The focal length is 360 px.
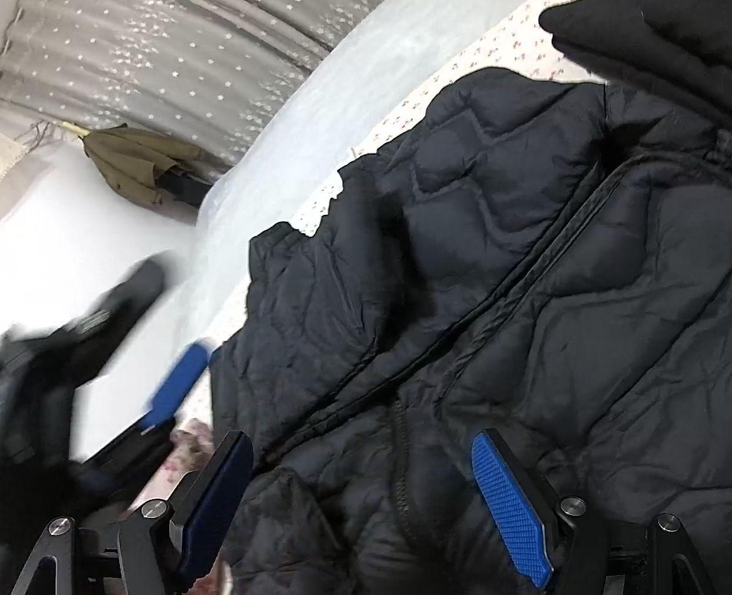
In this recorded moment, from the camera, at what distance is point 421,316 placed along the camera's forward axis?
0.244 metres

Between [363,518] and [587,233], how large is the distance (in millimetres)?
222

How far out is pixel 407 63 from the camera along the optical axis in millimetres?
542

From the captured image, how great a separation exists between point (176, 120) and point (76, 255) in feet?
3.345

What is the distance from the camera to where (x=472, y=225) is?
9.07 inches

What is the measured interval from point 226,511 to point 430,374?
0.173 m

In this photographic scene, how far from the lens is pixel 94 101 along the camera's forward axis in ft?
5.289

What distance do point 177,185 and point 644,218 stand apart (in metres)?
2.398

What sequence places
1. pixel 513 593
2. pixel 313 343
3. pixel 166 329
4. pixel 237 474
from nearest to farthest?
pixel 237 474, pixel 513 593, pixel 313 343, pixel 166 329

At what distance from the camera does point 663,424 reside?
11.2 centimetres

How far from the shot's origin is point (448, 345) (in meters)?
0.229

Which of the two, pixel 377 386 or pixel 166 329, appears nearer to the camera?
pixel 377 386

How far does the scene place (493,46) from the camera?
373 mm

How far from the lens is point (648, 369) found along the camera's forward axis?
0.128 m

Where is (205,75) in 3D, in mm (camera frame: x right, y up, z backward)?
(-928, 1331, -1701)

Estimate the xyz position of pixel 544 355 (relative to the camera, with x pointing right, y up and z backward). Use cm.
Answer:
(9.3, -2.9, -17.1)

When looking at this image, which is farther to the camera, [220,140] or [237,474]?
[220,140]

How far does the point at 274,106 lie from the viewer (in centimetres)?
193.5

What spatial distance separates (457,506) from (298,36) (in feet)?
7.198

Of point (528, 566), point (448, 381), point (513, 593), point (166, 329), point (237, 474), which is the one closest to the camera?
point (528, 566)

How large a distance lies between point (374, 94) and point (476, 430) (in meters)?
0.599

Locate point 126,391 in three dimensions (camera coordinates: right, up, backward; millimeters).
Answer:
(-1094, -398, -1358)

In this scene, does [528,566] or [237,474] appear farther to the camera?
[237,474]
